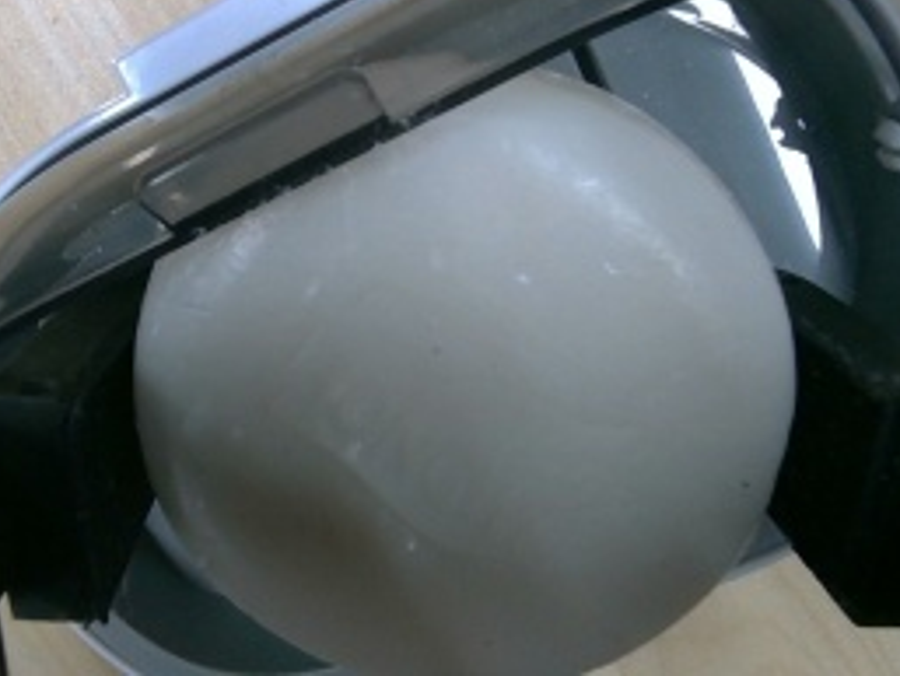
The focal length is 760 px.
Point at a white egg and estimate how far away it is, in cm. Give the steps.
Location: (467, 355)
Endpoints: (197, 556), (768, 263)
Apparent size = sqrt((768 - 197)**2 + (556 - 263)**2) = 642 px
Actual size ~ 6.4 cm
Distance = focal length * actual size / apparent size = 760 * 6.4 / 642 = 7.6 cm
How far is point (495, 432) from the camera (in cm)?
7.1
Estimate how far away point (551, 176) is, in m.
0.067
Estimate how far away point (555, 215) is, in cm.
6.7
